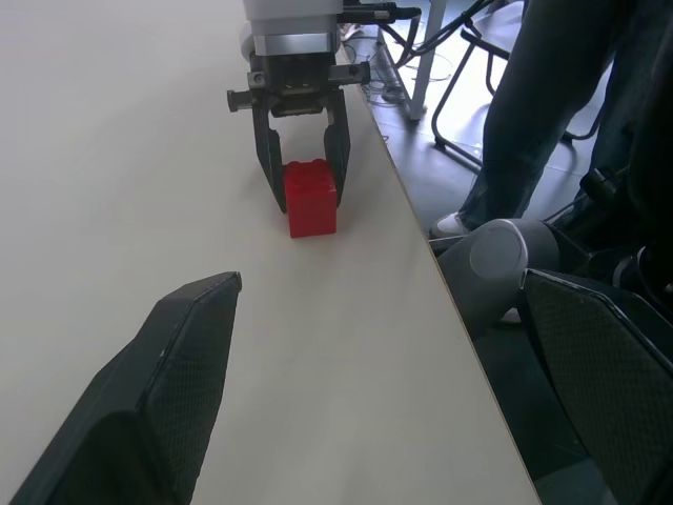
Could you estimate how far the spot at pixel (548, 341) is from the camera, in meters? Looks like 0.090 meters.
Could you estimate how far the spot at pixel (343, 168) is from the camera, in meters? Looks like 0.277 meters.
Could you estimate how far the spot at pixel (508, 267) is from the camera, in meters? Looks like 0.431 meters.
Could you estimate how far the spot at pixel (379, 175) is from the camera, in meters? Looks like 0.310 meters.
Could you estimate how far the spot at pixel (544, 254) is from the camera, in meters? Looks like 0.424 meters.
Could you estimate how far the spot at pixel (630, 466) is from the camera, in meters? Looks like 0.064 meters.
